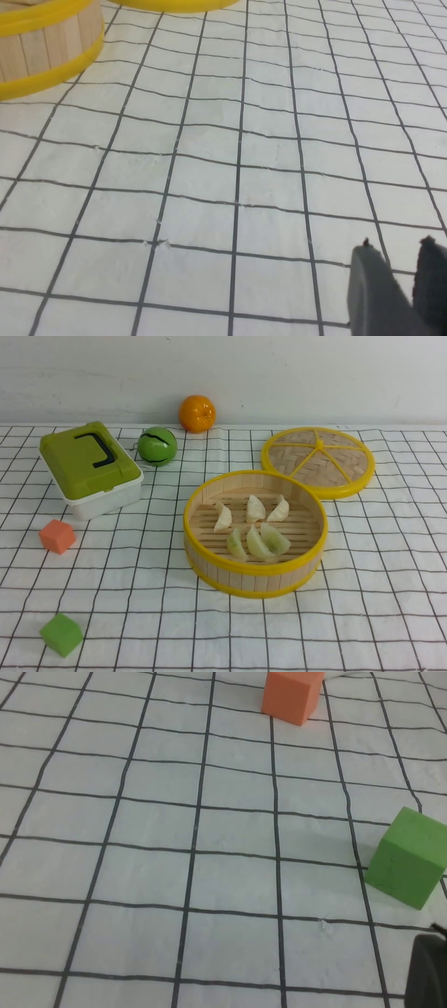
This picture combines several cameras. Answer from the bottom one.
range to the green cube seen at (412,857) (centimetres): 26
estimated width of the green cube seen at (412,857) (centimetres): 4
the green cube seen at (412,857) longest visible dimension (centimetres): 5
